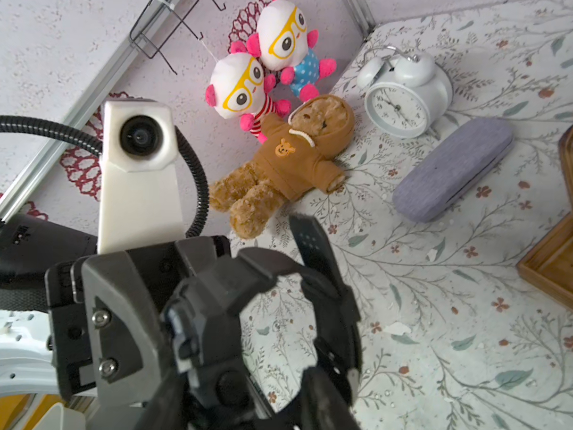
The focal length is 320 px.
Input: Splitting the image down the middle, would the left piece hold more or less of the grey pouch than the right piece?
Output: less
Input: Suppose the picture were reflected as in a mirror. Where would the white alarm clock sit relative to the gripper, right or left?
Output: left
Input: Would turning the camera left swing it toward or away from the white alarm clock?
Output: away from
Input: Which side of the grey pouch do I put my fingers on to slide it closer to the gripper, right or left, in the camera view?
Output: right
